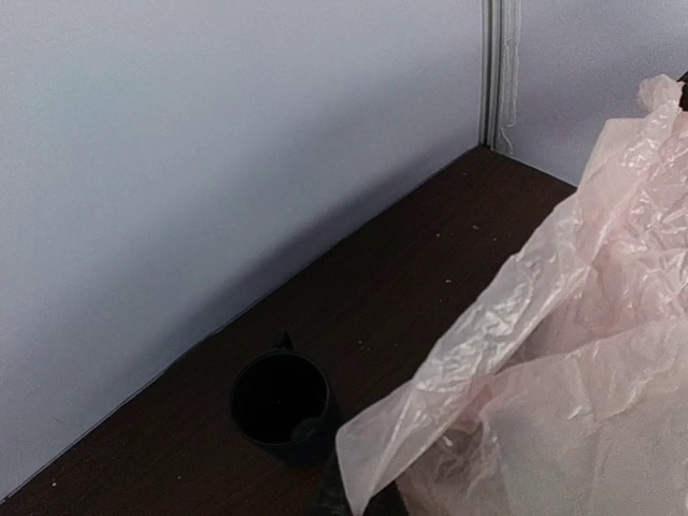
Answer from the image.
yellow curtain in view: Nope.
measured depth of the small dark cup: 33.2 centimetres.
